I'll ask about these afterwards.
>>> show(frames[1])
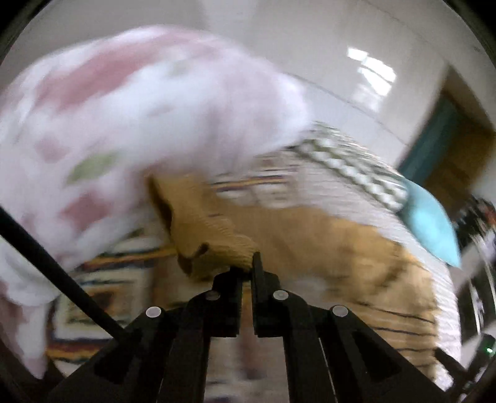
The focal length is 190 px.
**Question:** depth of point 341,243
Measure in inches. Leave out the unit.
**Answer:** 13.0

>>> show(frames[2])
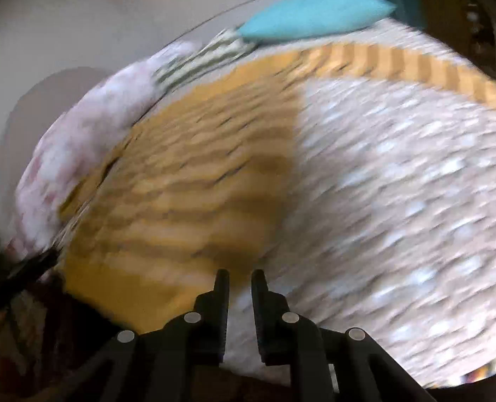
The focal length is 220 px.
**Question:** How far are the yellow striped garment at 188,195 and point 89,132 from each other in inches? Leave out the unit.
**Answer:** 24.0

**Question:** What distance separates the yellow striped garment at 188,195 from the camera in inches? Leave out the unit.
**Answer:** 8.4

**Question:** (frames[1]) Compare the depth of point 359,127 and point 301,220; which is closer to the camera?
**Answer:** point 301,220

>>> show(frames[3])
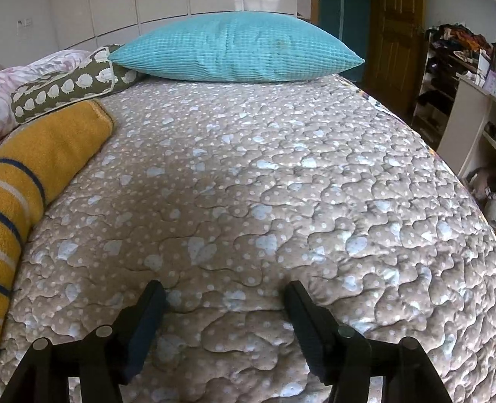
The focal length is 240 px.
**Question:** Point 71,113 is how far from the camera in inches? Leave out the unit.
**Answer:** 7.1

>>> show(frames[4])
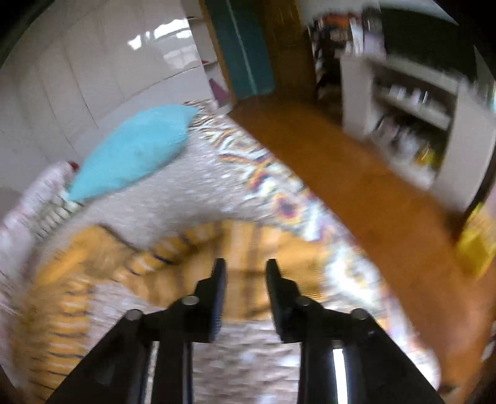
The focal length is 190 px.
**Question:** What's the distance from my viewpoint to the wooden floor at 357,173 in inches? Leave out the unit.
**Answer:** 40.6

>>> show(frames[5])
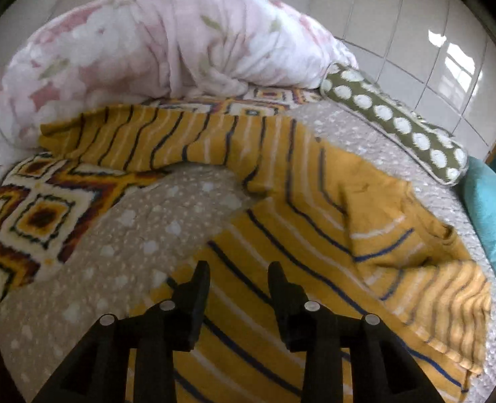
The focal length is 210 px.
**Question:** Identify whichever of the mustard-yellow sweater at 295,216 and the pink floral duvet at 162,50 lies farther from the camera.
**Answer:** pink floral duvet

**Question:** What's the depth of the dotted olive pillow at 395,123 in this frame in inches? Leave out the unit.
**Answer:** 12.4

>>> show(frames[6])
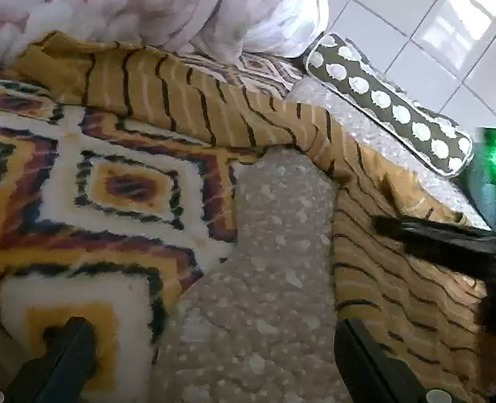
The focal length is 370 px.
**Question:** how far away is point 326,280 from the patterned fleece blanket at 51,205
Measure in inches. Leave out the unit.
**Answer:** 8.1

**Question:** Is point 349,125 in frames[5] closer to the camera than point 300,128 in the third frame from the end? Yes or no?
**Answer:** yes

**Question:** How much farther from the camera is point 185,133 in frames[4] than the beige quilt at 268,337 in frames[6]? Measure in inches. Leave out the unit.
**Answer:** 4.7

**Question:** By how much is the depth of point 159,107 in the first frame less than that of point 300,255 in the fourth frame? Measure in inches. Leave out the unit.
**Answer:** 1.6

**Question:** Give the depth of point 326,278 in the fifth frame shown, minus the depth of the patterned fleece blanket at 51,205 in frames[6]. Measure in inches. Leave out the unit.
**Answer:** -2.2

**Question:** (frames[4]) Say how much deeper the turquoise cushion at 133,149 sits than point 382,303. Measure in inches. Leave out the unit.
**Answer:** 7.4

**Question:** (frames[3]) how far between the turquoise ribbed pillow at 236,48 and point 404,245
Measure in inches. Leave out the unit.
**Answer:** 14.0

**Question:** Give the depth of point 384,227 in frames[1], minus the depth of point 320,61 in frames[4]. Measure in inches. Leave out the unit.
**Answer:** -33.9

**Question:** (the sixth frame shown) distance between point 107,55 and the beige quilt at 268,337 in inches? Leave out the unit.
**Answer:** 12.1

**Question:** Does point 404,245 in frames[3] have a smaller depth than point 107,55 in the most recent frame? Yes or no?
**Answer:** yes

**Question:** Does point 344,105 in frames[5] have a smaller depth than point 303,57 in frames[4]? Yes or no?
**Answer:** yes

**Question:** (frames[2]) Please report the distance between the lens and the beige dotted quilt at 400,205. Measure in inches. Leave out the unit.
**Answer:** 4.3

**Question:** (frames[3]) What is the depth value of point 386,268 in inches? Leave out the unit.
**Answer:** 4.8

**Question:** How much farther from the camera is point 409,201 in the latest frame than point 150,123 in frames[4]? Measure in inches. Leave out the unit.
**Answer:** 5.6

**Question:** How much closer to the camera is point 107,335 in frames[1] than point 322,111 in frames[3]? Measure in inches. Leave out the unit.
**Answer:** 6.5

